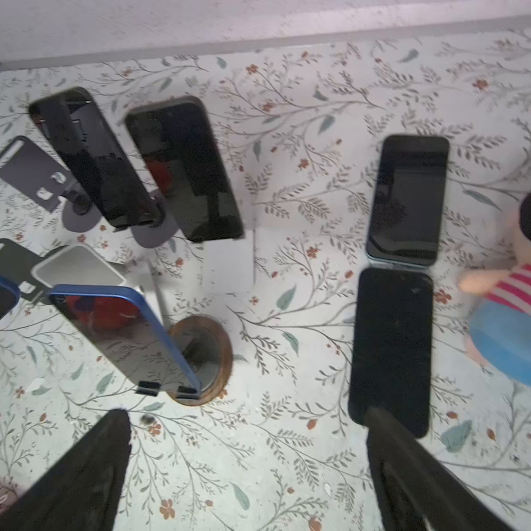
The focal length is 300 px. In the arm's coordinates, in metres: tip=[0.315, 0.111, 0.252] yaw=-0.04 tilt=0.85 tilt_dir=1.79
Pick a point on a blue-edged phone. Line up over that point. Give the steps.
Blue-edged phone: at (111, 314)
Where the gripper would land: (309, 386)
Offset right in the image ≈ -0.114 m
Offset up in the image ≈ 0.049 m
Image right, in the arm's axes = (cos(yaw), sin(yaw)) = (cos(-0.04), sin(-0.04)) = (0.999, -0.040)
Image up, in the arm's axes = (-sin(yaw), cos(yaw)) = (0.040, 0.999)
Move = offset right × image right + offset up × image up = -0.114 × (0.999, -0.040) + 0.049 × (0.040, 0.999) = (-0.112, 0.054) m
Target = tip + move = (0.315, 0.111) + (-0.112, 0.054) = (0.203, 0.165) m
Distance to move = √((-0.112)² + 0.054²) = 0.124 m
Already lined up (within 0.02 m)? 0.124 ≥ 0.02, so no
